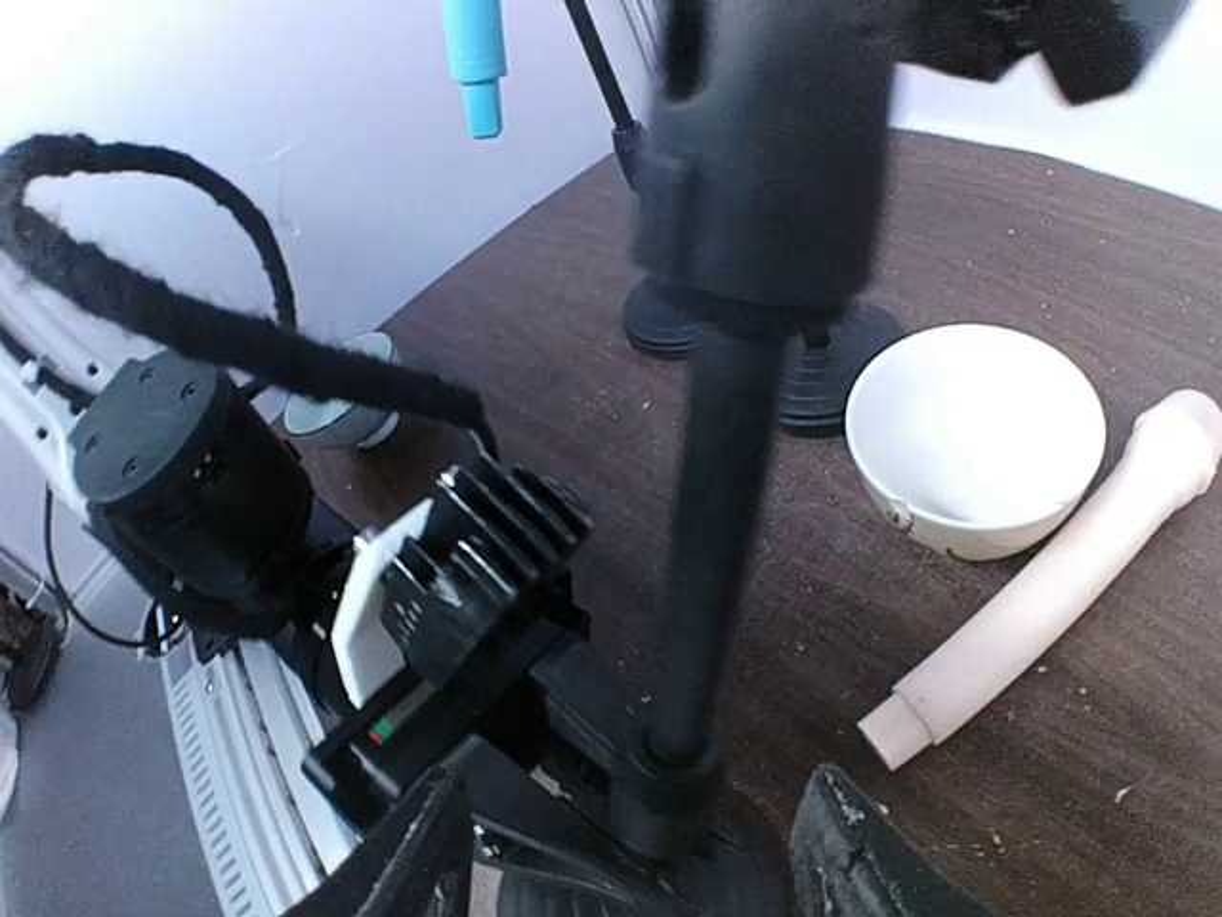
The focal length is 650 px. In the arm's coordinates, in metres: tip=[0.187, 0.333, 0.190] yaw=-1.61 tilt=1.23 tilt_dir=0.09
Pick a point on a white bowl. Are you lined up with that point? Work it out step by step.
White bowl: pixel (974, 421)
Where the gripper would land if it went straight down: (683, 833)
Error right in the image ≈ 0.131 m
Error up in the image ≈ 0.190 m
Image right, in the arm's axes = (cos(yaw), sin(yaw)) = (cos(-1.61), sin(-1.61)) = (-0.039, -0.999)
Image up, in the arm's axes = (-sin(yaw), cos(yaw)) = (0.999, -0.039)
Move = error right × image right + error up × image up = 0.131 × (-0.039, -0.999) + 0.190 × (0.999, -0.039) = (0.185, -0.138) m
Target = tip + move = (0.187, 0.333) + (0.185, -0.138) = (0.372, 0.195) m
Length of the move = √(0.185² + (-0.138)²) = 0.231 m
Lined up (within 0.02 m)? 0.231 ≥ 0.02, so no
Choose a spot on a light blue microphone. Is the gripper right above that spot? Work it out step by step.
Light blue microphone: pixel (482, 75)
Where the gripper would land if it went straight down: (683, 833)
Error right in the image ≈ -0.058 m
Error up in the image ≈ 0.332 m
Image right, in the arm's axes = (cos(yaw), sin(yaw)) = (cos(-1.61), sin(-1.61)) = (-0.039, -0.999)
Image up, in the arm's axes = (-sin(yaw), cos(yaw)) = (0.999, -0.039)
Move = error right × image right + error up × image up = -0.058 × (-0.039, -0.999) + 0.332 × (0.999, -0.039) = (0.334, 0.045) m
Target = tip + move = (0.187, 0.333) + (0.334, 0.045) = (0.521, 0.378) m
Length of the move = √(0.334² + 0.045²) = 0.337 m
Lined up (within 0.02 m)? 0.337 ≥ 0.02, so no
